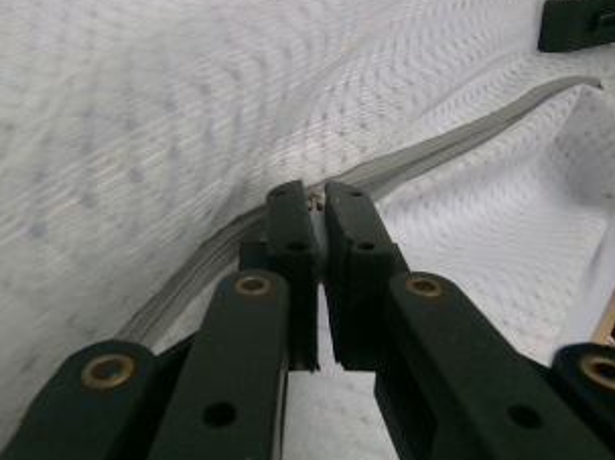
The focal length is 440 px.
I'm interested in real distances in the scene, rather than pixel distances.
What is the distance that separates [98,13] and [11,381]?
0.089 metres

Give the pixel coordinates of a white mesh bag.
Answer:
(106, 120)

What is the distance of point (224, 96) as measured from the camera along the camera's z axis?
0.118 metres

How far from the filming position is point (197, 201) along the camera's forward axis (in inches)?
3.84

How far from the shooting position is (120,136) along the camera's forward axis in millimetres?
100

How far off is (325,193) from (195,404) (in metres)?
0.070

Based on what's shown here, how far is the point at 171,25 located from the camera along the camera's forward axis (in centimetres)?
11.9

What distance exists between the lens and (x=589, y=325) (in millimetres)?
217

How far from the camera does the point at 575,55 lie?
224mm

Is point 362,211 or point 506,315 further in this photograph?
point 506,315

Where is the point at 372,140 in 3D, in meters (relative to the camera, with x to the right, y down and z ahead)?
(0.021, -0.030, 0.147)

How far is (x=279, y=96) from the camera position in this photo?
132 mm

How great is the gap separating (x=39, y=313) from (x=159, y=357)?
3.6 cm

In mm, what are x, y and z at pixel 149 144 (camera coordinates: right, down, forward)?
(-38, -20, 103)

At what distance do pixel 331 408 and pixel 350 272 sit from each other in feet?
0.130

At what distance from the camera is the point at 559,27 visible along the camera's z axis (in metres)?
0.206

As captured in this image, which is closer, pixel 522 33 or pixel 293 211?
pixel 293 211

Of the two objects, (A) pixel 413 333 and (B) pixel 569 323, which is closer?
(A) pixel 413 333
